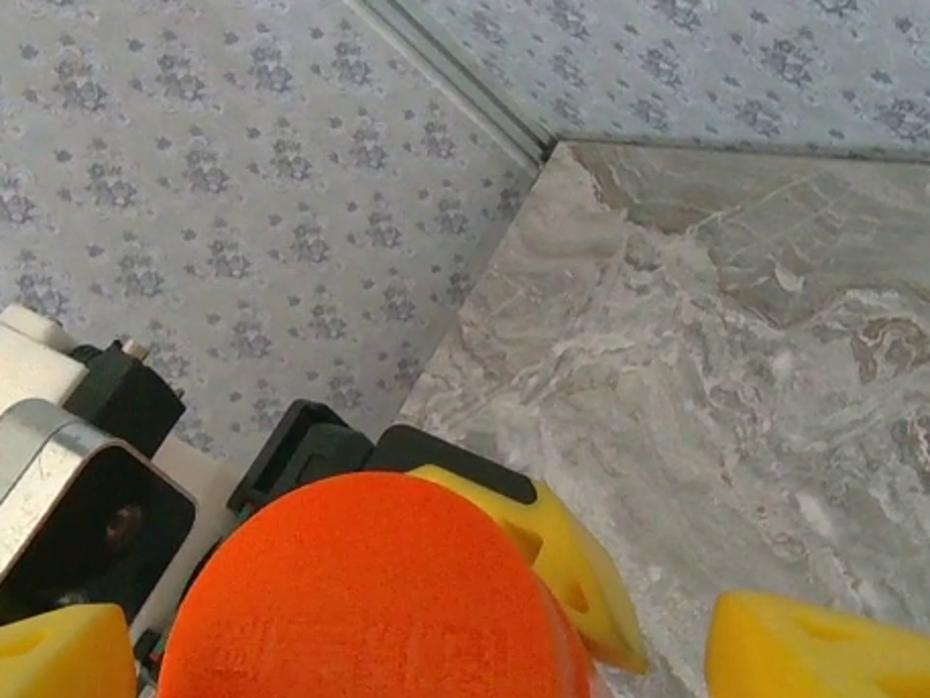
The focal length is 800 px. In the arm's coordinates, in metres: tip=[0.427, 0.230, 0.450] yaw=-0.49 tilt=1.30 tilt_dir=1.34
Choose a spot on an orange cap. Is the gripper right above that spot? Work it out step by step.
Orange cap: at (373, 664)
Where the gripper would land: (418, 635)
Error right in the picture ≈ -0.001 m
Error up in the picture ≈ -0.005 m
Picture right, in the arm's axes = (cos(yaw), sin(yaw)) = (cos(-0.49), sin(-0.49)) = (0.882, -0.471)
Picture up, in the arm's axes = (-sin(yaw), cos(yaw)) = (0.471, 0.882)
Move = error right × picture right + error up × picture up = -0.001 × (0.882, -0.471) + (-0.005) × (0.471, 0.882) = (-0.003, -0.004) m
Goal = tip + move = (0.427, 0.230) + (-0.003, -0.004) = (0.424, 0.226) m
Distance to move = √((-0.003)² + (-0.004)²) = 0.005 m
Lined up (within 0.02 m)? 0.005 < 0.02, so yes
